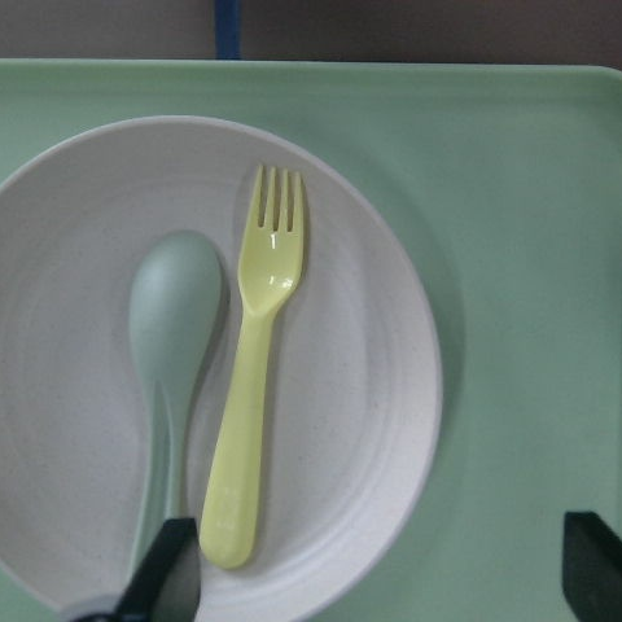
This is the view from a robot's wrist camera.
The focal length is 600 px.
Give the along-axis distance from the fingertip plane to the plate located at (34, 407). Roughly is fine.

0.09 m.

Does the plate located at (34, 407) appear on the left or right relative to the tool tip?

Left.

